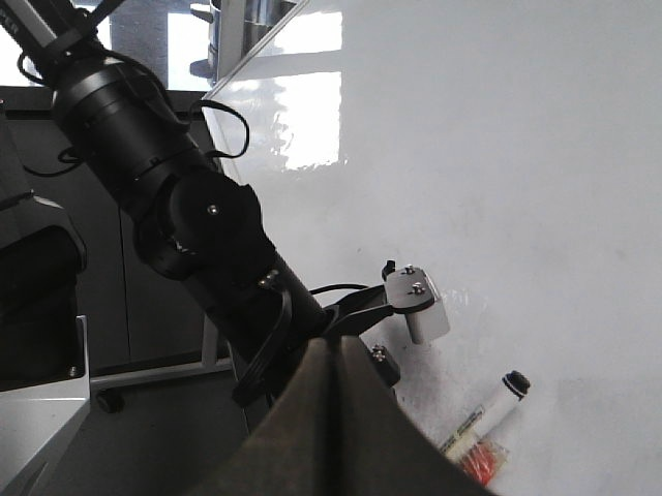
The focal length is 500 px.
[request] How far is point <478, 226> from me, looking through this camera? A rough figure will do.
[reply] 0.41 m.
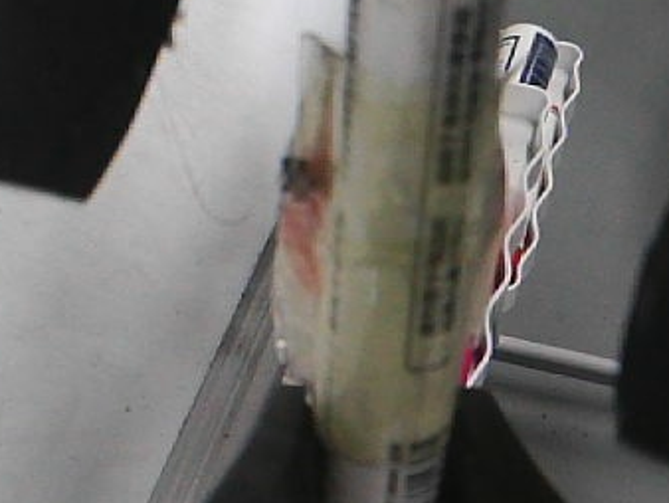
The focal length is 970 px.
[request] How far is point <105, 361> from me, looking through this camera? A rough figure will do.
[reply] 0.25 m.
